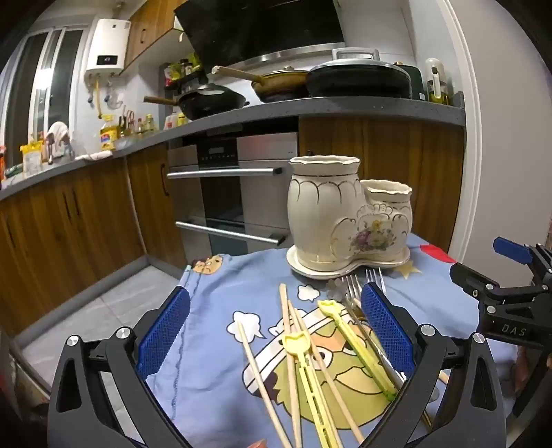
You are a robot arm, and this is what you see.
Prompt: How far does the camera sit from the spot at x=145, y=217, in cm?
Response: Maybe 104.6 cm.

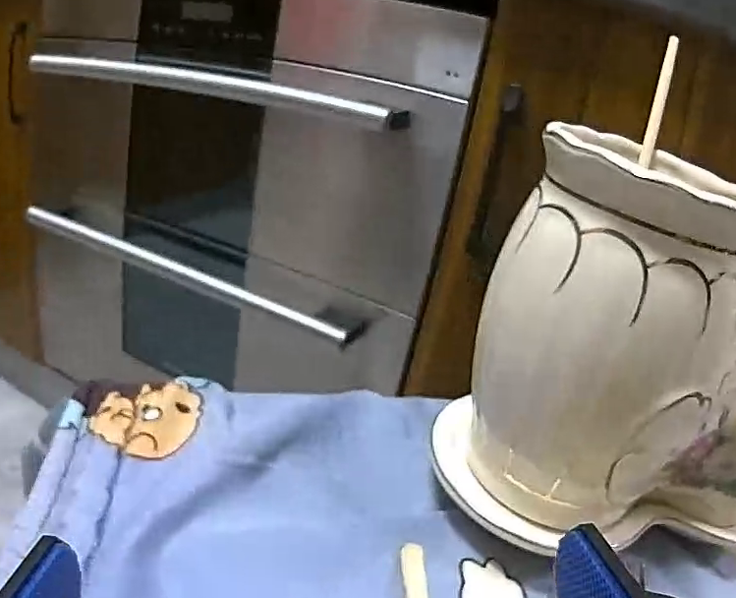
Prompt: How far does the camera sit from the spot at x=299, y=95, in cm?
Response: Maybe 50.4 cm.

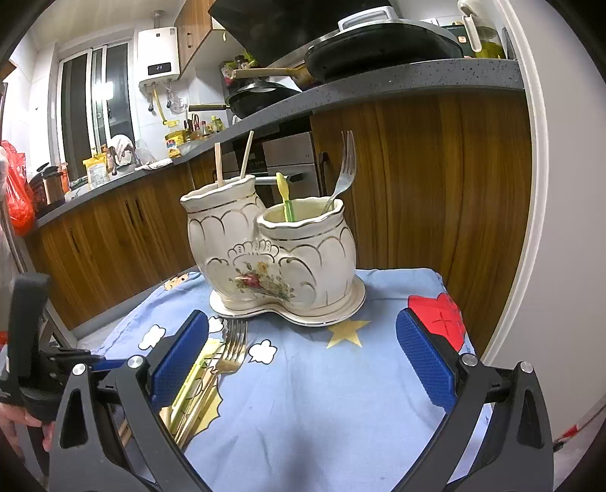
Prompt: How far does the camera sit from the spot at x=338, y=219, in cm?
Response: Maybe 19.2 cm.

